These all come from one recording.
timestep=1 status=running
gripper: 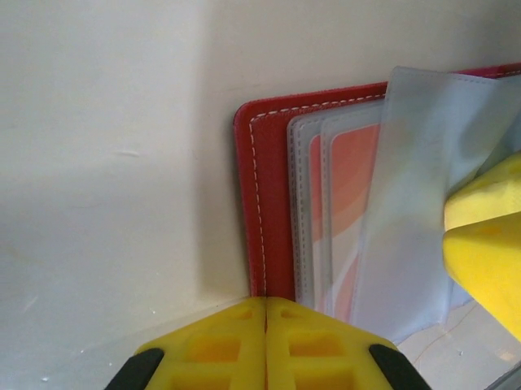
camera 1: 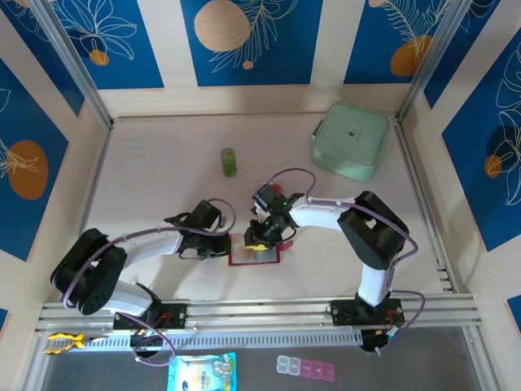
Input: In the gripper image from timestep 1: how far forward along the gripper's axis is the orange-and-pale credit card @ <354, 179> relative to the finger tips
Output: Estimated 1.5 centimeters.
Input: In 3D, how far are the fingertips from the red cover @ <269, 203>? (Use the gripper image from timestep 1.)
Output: Something like 3.5 centimeters.
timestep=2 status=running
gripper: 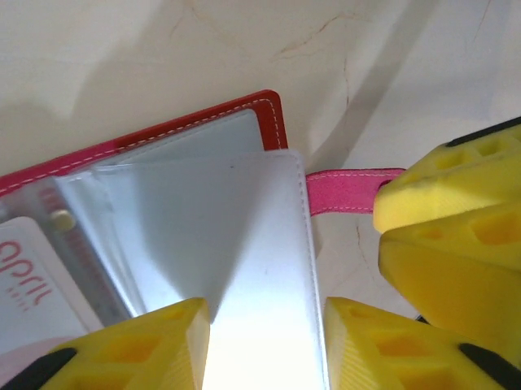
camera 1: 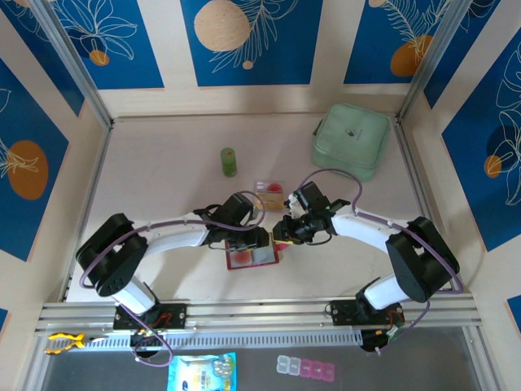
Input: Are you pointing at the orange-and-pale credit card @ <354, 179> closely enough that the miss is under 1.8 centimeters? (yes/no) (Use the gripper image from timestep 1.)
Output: no
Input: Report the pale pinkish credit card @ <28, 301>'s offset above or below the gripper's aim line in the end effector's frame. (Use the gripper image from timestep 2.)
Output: 1.2 centimeters up relative to the gripper axis.
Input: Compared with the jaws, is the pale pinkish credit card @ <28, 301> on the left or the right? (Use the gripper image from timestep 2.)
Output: left
